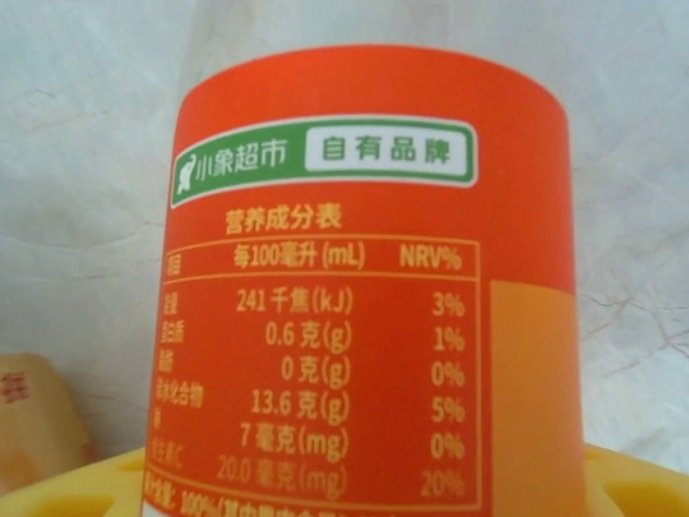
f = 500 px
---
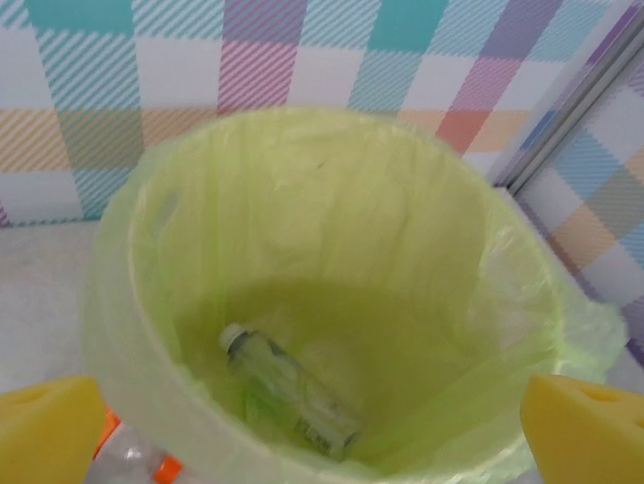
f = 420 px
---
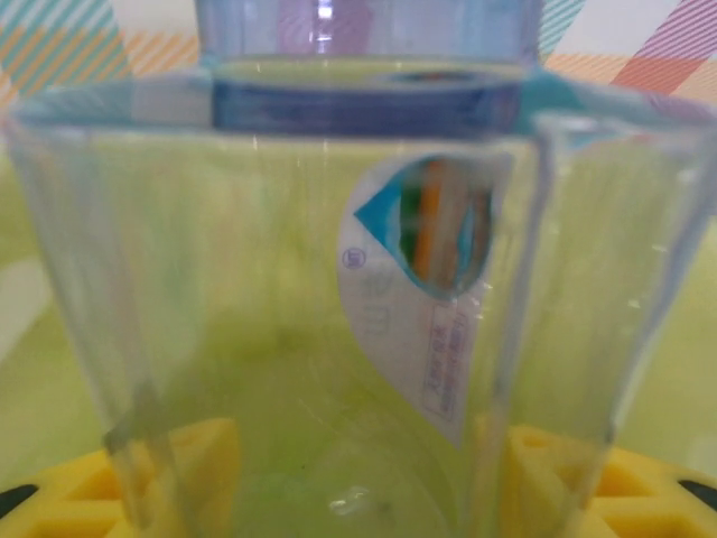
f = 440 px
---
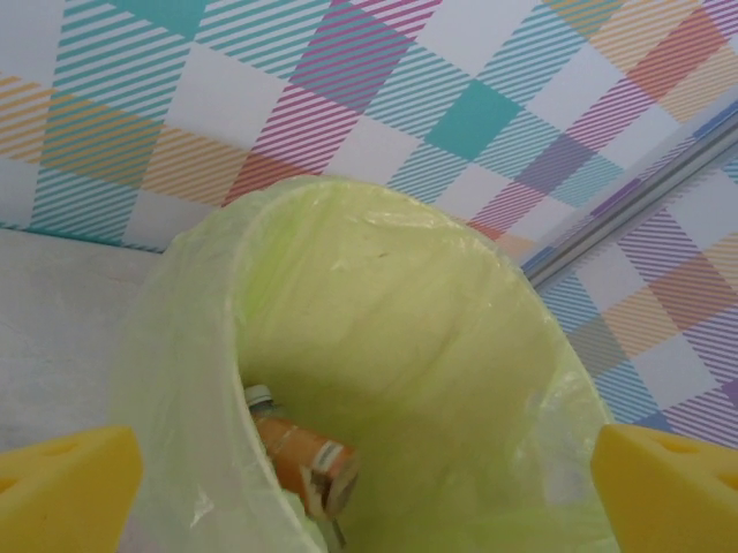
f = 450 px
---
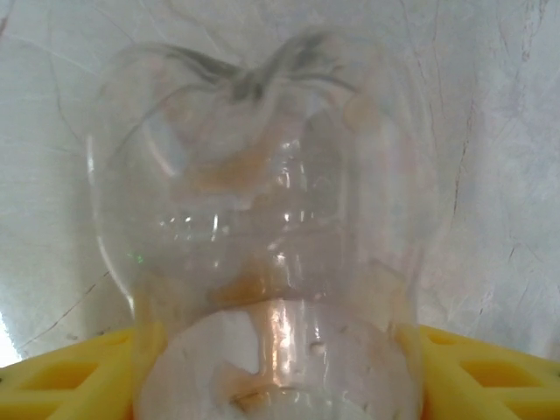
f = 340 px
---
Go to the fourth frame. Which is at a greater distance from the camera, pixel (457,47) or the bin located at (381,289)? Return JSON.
{"estimate": "pixel (457,47)"}
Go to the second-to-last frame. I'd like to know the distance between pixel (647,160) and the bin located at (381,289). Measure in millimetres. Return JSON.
{"estimate_mm": 543}
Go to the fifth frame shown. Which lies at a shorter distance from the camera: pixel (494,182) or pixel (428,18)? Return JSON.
{"estimate": "pixel (428,18)"}
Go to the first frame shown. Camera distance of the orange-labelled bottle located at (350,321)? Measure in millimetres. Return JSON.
{"estimate_mm": 52}
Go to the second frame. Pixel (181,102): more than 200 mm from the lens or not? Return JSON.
{"estimate": true}
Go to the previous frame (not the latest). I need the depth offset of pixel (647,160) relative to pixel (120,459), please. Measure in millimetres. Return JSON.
{"estimate_mm": 589}
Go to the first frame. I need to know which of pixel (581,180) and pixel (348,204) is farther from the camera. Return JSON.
{"estimate": "pixel (581,180)"}
